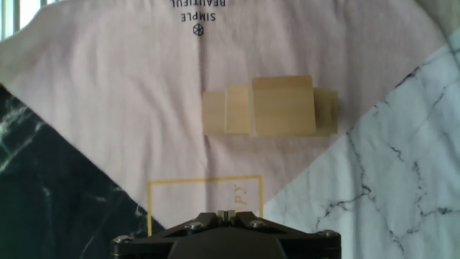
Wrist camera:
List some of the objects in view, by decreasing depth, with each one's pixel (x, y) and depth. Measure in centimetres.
pink cloth: [123, 82], 48.8 cm
tan wooden block: [334, 98], 44.1 cm
tan wooden block: [213, 103], 43.4 cm
tan wooden block: [237, 121], 38.7 cm
tan wooden block: [322, 96], 37.9 cm
tan wooden block: [282, 106], 32.3 cm

